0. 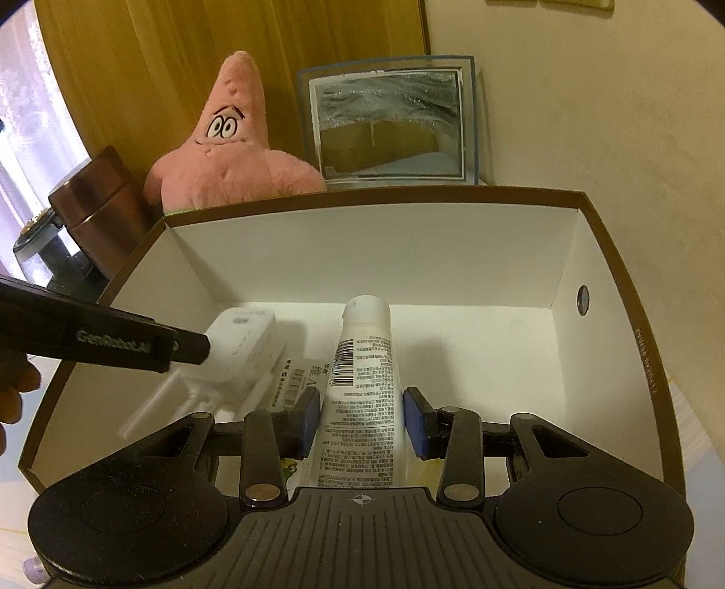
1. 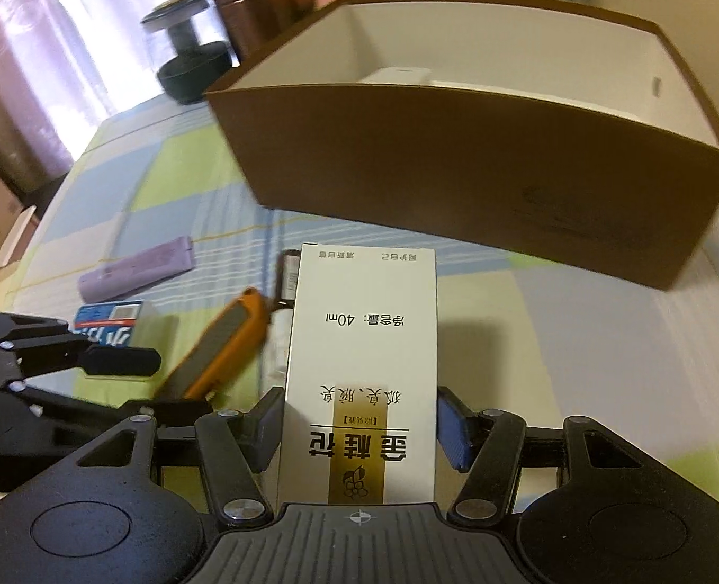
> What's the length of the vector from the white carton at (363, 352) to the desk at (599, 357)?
6.2 inches.
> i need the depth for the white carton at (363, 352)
5.3 inches.
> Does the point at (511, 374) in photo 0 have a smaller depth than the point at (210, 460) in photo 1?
No.
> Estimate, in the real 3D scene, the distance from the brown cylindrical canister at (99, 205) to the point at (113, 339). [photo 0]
12.9 inches.
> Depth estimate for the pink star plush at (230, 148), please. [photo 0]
12.3 inches.
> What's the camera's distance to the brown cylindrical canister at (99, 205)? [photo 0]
11.5 inches.
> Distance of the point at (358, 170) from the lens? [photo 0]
15.9 inches.
